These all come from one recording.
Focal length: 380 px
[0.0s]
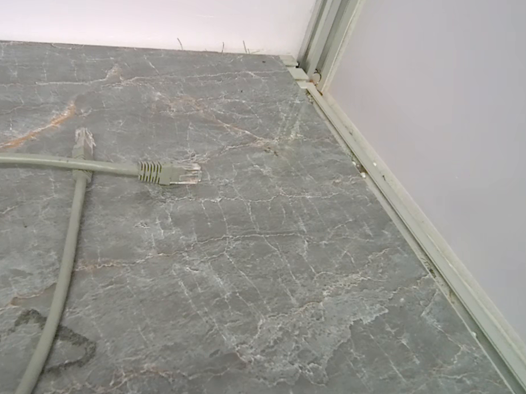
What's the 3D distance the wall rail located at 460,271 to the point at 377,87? 7.6 inches
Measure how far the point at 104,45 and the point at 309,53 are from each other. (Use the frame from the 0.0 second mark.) 9.3 inches
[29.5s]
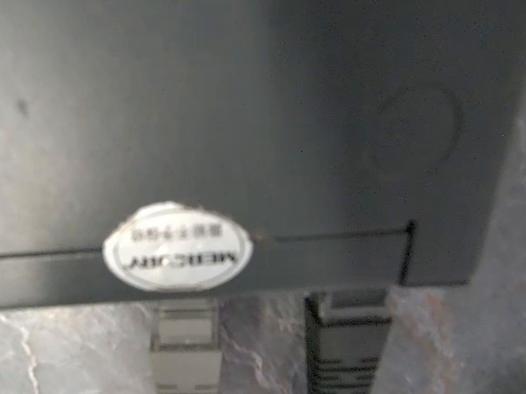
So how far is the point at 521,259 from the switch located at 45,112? 3.8 inches
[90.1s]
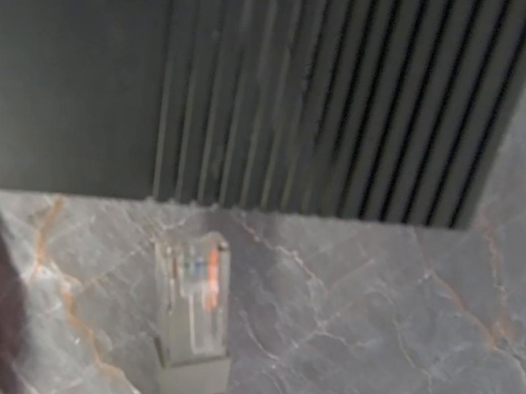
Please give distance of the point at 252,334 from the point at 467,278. 2.3 inches
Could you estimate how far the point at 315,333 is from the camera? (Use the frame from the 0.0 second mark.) 8.3 inches
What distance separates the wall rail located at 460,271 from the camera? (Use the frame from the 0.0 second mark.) 11.2 inches
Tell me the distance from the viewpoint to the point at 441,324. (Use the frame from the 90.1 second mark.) 4.5 inches
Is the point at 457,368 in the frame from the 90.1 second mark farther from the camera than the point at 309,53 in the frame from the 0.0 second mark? no
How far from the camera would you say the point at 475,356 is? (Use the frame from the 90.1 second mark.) 4.9 inches
